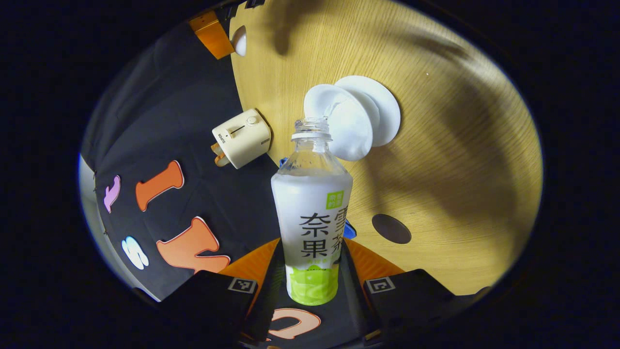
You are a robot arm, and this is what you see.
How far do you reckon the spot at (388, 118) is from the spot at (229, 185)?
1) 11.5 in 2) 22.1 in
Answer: 2
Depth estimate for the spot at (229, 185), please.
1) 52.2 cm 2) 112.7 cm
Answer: 1
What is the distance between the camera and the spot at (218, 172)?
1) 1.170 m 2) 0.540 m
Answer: 2
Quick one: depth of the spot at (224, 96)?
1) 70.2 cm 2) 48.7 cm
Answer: 2
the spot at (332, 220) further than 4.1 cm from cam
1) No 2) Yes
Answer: 2
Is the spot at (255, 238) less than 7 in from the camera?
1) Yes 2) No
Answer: 2
